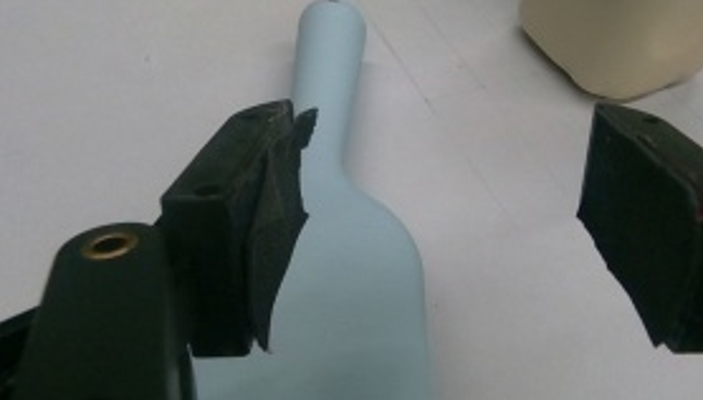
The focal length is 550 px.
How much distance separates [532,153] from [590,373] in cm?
9.6

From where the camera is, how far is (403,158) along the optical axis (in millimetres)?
228

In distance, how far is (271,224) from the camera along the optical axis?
3.57 inches

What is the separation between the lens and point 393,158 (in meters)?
0.23

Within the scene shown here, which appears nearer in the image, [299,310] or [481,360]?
[299,310]

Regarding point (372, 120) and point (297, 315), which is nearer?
point (297, 315)

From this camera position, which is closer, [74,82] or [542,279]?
[542,279]

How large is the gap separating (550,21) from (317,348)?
0.19 metres

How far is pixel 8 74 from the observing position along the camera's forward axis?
252 millimetres

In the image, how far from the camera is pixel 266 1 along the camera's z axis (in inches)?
11.51

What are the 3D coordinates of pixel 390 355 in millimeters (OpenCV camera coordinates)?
(10, 39, 138)

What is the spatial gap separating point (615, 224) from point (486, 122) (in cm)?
15.4

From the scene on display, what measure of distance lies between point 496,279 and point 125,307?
5.93 inches

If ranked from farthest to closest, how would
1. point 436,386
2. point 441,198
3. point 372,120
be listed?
point 372,120 > point 441,198 > point 436,386

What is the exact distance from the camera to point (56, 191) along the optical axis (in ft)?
0.71

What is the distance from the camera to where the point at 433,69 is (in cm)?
26.2

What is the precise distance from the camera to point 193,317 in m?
0.08

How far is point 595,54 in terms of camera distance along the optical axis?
23.1cm

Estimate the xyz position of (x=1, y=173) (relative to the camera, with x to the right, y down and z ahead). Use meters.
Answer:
(-0.129, -0.010, 0.219)

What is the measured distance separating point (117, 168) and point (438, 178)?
4.92 inches

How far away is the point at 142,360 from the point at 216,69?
21.7cm

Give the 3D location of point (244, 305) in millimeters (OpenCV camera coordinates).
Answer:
(-15, 15, 82)

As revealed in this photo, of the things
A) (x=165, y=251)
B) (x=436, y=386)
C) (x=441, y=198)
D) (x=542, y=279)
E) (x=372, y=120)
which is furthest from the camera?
(x=372, y=120)
